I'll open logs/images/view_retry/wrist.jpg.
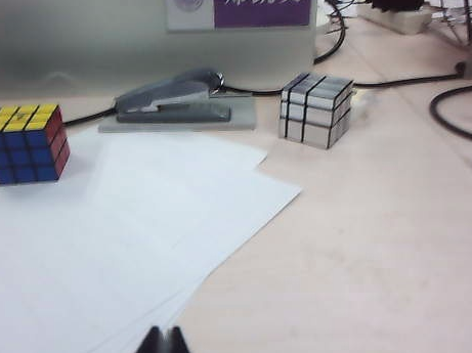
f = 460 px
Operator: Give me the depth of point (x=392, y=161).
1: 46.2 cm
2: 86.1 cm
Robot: 1
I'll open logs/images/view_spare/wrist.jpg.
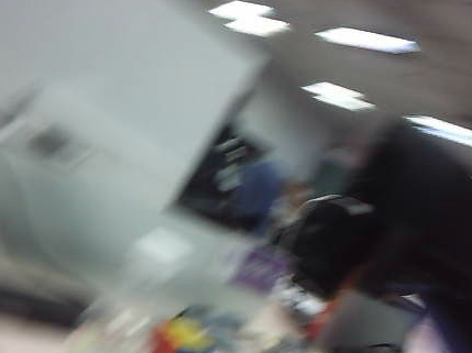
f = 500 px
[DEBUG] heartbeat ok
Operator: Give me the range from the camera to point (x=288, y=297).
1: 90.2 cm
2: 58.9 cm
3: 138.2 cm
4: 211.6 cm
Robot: 3
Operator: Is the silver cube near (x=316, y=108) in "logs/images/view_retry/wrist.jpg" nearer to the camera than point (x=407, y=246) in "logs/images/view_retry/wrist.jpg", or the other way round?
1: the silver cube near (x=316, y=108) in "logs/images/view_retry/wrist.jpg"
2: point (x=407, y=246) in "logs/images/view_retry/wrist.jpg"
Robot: 2
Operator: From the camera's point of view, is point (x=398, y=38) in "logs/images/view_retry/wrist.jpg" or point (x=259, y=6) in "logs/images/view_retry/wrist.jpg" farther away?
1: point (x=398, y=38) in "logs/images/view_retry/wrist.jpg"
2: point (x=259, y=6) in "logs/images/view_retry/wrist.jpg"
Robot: 1
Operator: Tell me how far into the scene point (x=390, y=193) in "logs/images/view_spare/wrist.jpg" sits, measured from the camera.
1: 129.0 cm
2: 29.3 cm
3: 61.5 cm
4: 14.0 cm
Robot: 1
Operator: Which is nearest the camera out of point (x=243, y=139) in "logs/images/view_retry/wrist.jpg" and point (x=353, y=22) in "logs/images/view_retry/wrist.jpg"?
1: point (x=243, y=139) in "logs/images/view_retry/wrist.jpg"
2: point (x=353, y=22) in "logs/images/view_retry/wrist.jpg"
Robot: 1
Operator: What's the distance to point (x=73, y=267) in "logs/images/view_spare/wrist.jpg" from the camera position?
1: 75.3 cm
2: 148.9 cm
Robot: 1
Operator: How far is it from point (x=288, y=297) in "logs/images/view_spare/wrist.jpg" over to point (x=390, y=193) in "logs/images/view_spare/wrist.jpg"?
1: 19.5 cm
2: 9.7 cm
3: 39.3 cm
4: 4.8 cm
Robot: 3
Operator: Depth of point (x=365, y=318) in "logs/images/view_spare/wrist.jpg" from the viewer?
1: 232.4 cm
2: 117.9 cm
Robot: 2
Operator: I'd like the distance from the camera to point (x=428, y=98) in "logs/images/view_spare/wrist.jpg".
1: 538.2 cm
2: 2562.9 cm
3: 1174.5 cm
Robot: 1
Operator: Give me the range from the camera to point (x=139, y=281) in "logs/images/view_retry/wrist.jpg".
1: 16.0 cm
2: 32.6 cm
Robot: 2
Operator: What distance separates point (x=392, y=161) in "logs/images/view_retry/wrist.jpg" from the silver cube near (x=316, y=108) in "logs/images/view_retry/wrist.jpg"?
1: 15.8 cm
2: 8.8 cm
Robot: 2
